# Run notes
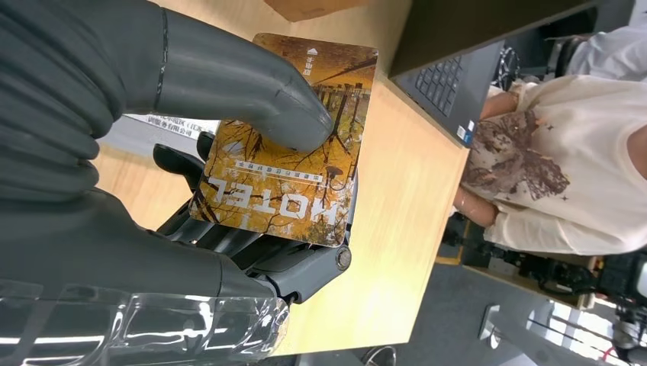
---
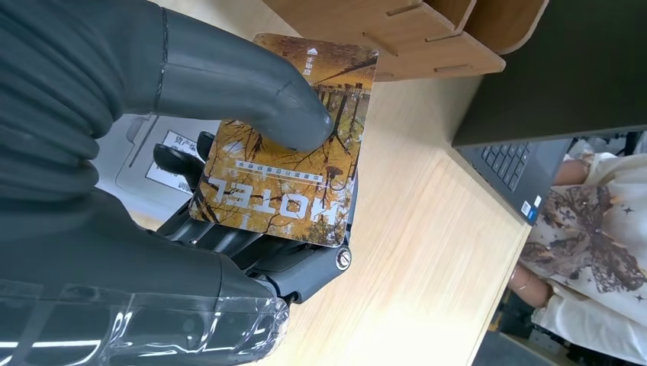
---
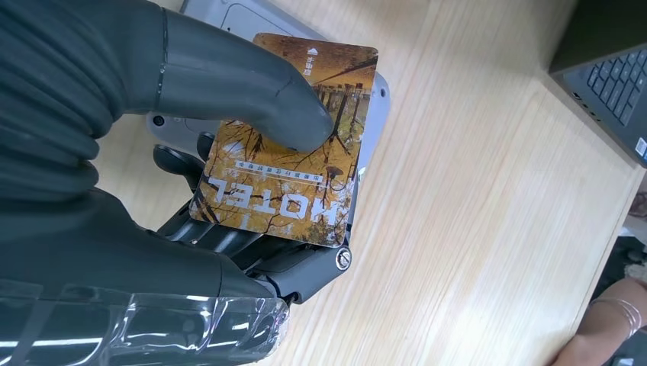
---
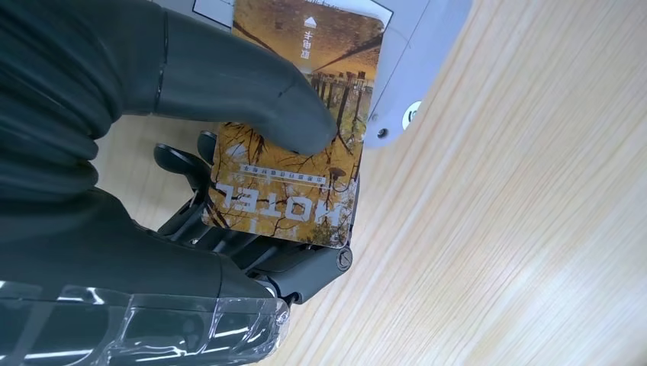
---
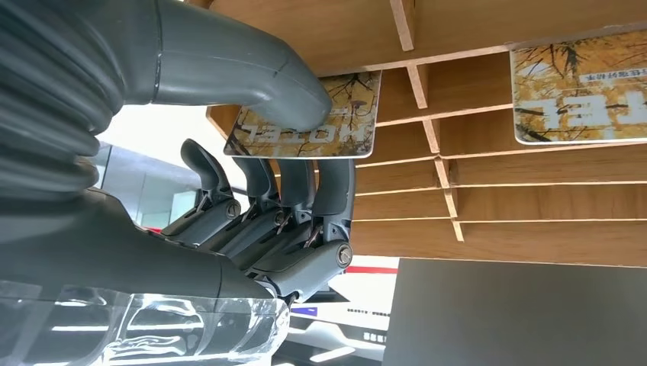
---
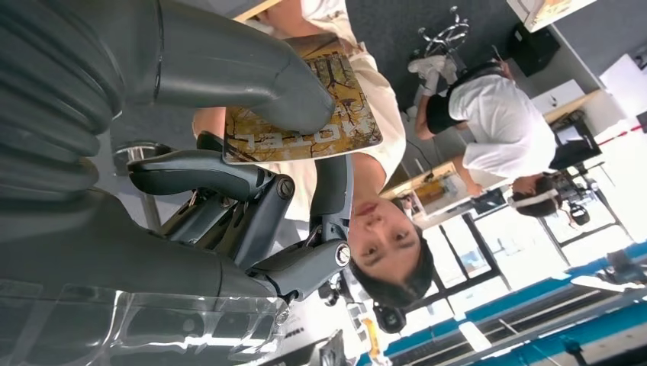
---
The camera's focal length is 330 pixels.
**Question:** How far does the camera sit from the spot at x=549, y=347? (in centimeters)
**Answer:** Approximately 371.4 cm.

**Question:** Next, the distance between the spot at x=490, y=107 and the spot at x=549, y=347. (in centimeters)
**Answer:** Approximately 335.7 cm.

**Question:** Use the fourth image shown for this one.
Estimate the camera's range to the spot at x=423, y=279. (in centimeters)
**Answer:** Approximately 22.2 cm.

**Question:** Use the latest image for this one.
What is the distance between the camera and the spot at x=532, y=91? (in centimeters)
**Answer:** Approximately 276.4 cm.

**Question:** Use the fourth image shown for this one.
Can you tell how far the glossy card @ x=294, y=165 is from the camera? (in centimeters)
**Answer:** Approximately 12.2 cm.

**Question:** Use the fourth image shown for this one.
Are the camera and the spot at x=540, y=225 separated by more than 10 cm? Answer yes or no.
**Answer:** Yes.

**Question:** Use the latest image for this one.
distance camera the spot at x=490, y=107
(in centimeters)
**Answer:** Approximately 187.8 cm.

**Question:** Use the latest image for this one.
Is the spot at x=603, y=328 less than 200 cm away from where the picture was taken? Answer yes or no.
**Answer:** No.

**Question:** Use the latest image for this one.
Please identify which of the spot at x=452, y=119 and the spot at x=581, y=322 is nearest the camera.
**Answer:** The spot at x=452, y=119.

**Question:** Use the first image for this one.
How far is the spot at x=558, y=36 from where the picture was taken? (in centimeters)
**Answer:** Approximately 278.8 cm.

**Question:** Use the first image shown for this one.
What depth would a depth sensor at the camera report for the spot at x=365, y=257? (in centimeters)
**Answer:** Approximately 45.3 cm.

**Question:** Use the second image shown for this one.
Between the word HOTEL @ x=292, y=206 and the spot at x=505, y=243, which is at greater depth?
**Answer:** The spot at x=505, y=243.

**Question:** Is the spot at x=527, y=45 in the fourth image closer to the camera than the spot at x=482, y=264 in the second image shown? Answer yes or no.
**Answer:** Yes.

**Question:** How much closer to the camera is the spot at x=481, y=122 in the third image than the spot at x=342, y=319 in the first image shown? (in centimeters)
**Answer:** 16.5 cm.

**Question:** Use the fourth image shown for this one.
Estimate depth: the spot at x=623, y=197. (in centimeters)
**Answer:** Approximately 22.4 cm.

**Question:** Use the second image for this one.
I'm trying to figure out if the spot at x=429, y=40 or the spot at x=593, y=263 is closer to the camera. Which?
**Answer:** The spot at x=429, y=40.

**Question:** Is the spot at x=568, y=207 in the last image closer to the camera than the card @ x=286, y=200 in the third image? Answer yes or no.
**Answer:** No.

